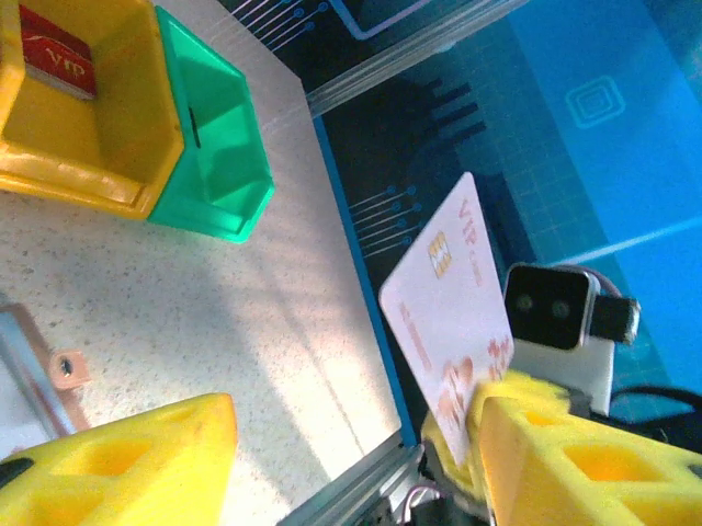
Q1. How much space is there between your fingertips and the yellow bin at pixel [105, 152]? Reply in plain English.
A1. Straight-line range from the fingertips to the yellow bin: 33.9 centimeters.

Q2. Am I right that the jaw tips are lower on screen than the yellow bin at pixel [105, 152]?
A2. Yes.

